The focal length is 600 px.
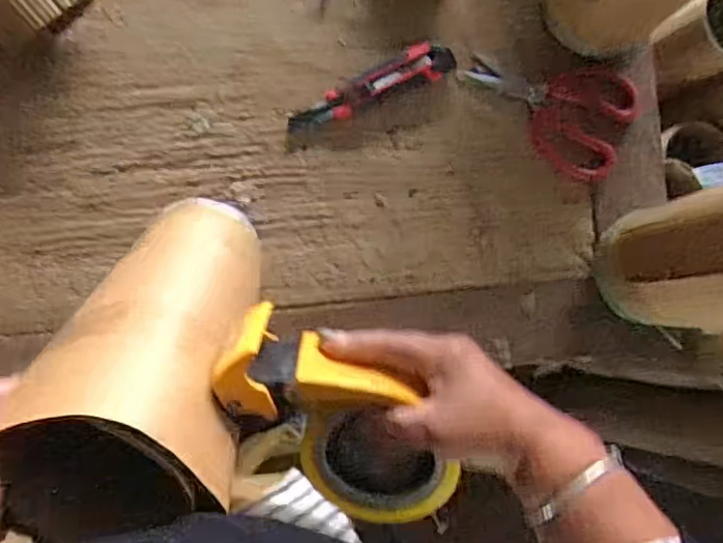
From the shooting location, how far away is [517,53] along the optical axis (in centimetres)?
65.0

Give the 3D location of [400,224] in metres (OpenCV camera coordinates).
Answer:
(0.041, -0.050, 0.645)

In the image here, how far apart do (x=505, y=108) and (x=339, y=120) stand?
17.9cm

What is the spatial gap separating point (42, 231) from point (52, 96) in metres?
0.134

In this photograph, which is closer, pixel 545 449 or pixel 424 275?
pixel 545 449

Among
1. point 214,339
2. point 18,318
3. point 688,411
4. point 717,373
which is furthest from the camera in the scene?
point 688,411

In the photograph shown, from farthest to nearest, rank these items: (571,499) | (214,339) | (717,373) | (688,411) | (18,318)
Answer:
(688,411), (717,373), (18,318), (214,339), (571,499)

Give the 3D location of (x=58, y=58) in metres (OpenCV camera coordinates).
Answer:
(-0.299, -0.209, 0.595)

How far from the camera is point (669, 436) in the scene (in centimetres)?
104.3

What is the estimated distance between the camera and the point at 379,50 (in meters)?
0.626

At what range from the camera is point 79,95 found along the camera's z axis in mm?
603

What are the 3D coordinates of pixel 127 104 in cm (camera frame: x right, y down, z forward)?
(-23.7, -17.0, 61.4)

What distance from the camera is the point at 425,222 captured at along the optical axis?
645mm

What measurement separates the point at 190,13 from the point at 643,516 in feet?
1.945

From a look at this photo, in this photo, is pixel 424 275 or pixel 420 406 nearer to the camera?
pixel 420 406

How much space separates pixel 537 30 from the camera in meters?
0.644

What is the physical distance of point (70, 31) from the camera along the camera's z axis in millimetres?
599

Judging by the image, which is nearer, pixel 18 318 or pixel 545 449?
pixel 545 449

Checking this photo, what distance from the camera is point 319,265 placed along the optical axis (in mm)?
639

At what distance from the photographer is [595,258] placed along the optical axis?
65.8 cm

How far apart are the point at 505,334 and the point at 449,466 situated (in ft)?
0.880

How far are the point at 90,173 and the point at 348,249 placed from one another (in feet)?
0.903

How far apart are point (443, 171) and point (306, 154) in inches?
5.75
